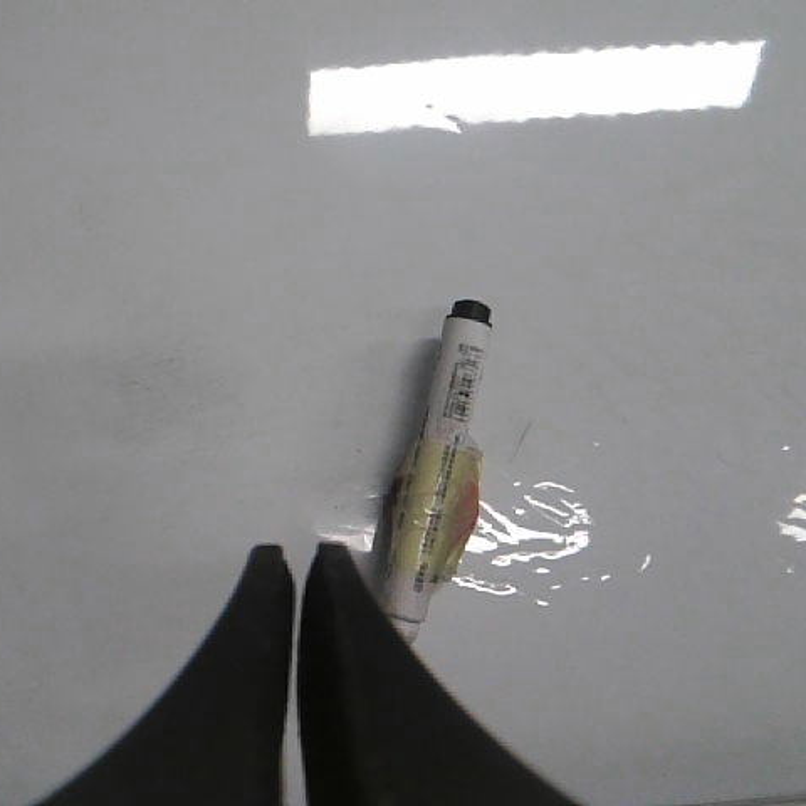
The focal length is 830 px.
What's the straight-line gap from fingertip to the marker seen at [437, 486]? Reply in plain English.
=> The marker seen at [437, 486] sits 15.3 centimetres from the gripper's fingertips.
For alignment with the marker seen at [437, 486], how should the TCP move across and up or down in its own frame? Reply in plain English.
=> To line the gripper up with the marker seen at [437, 486] in its own frame, it should move 4.6 centimetres right and 5.5 centimetres down.
